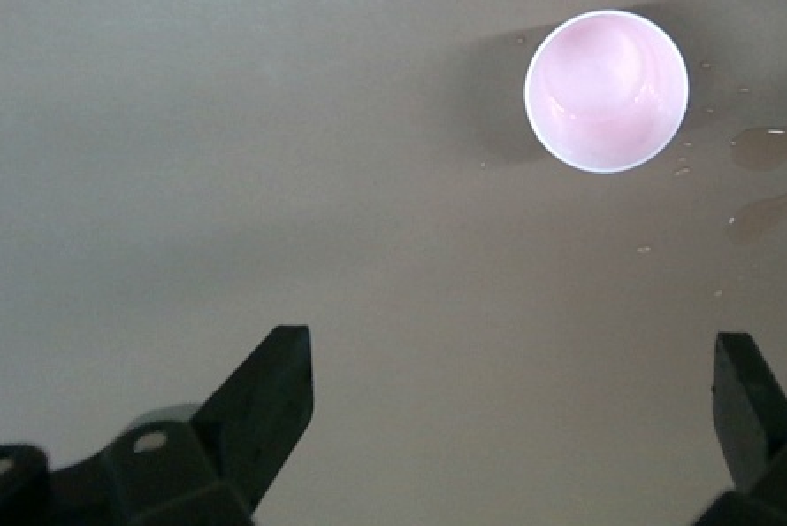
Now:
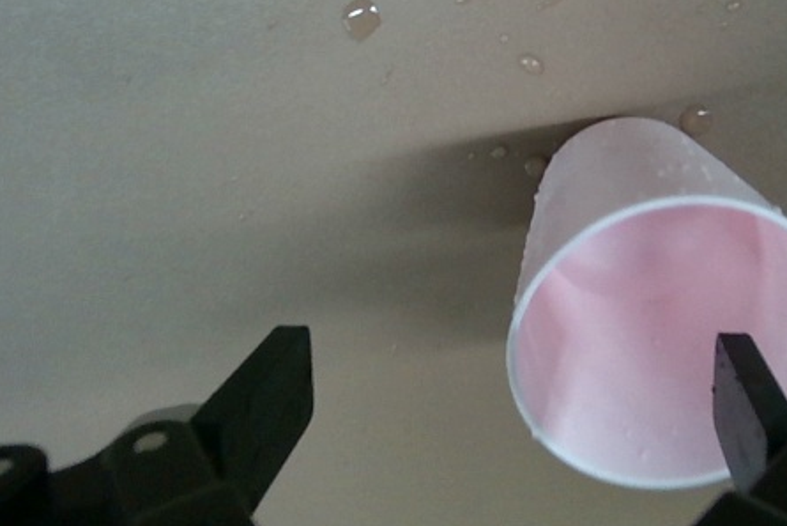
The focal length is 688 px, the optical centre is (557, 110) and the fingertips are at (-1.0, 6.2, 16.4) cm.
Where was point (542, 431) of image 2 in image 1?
[547, 145]
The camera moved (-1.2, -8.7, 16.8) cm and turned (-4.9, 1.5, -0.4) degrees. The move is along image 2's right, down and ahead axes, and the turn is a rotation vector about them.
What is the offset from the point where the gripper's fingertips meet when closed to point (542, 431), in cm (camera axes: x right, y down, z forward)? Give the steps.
Same point in image 1: (547, 145)
Lens distortion: small
Without the rotation = (547, 145) rotated by (4.9, -1.5, 0.4) degrees = (529, 86)
Shift in y = 86 - 431 = -345 px
Pixels from centre = 86 - 110 = -24 px
Depth = (focal length * move down - pixels from centre * move ahead) / shift = (688 * (-8.7) - (-24) * 16.8) / (-345) = (-5985.6 - (-403.2)) / (-345) = -5582.4 / (-345) = 16.2 cm
Right of the camera = (x - centre x) * depth / focal length = (542 - 557) * 16.2 / 688 = -0.4 cm
Down from the camera = (y - centre y) * depth / focal length = (431 - 110) * 16.2 / 688 = 7.6 cm
From the fingertips = (right, down, depth) - fingertips = (-0.4, 7.6, 16.2) - (-1.0, 6.2, 16.4) = (0.6, 1.4, -0.2) cm
If I closed now, would that point be between the fingertips? maybe
